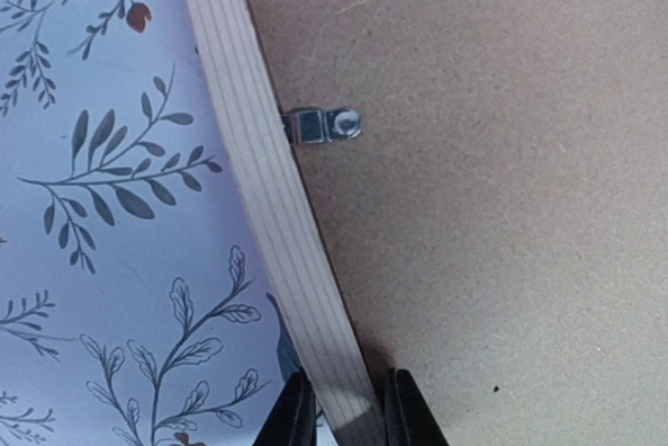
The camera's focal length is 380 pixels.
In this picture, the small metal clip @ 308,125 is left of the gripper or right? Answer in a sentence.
To bring the tool in line with the small metal clip @ 308,125, nudge it left.

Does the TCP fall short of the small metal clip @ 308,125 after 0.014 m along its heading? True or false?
True

